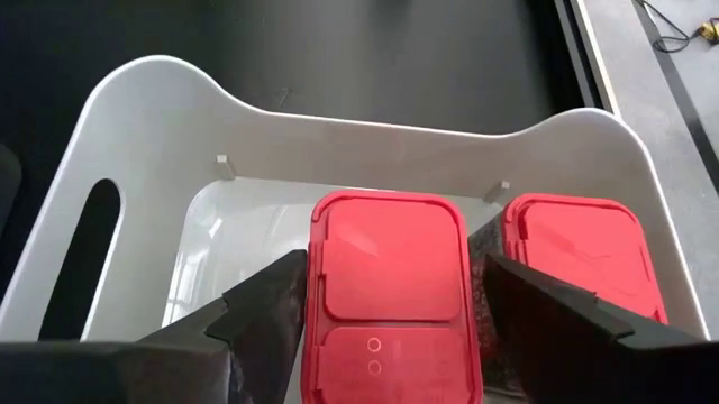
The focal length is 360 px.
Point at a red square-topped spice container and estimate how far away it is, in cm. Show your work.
Location: (391, 294)
Edges: (308, 296), (470, 296)
Apparent size = 470 − 308 = 162 px
Real size ≈ 4.4 cm
Distance = focal length × real size ÷ apparent size = 360 × 4.4 ÷ 162 = 9.8 cm
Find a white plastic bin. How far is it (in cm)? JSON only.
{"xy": [157, 124], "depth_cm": 13.2}
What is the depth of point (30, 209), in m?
0.176
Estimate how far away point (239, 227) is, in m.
0.183
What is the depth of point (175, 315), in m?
0.164
